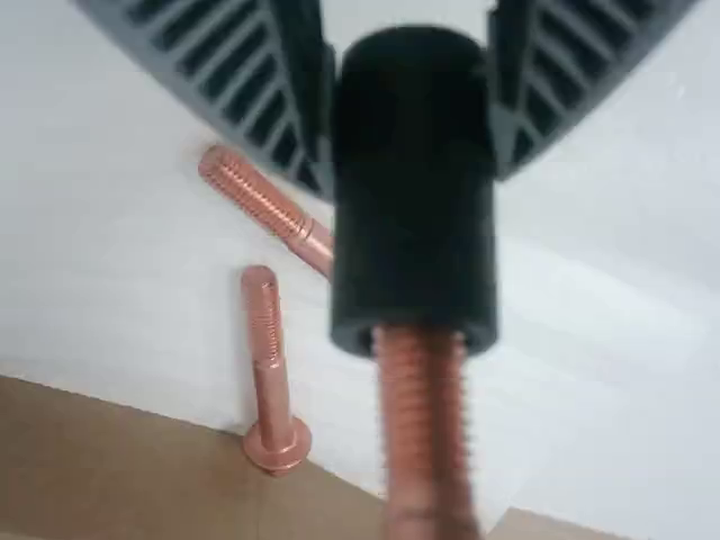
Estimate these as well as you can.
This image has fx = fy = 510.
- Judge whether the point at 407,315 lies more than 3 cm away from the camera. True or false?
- true
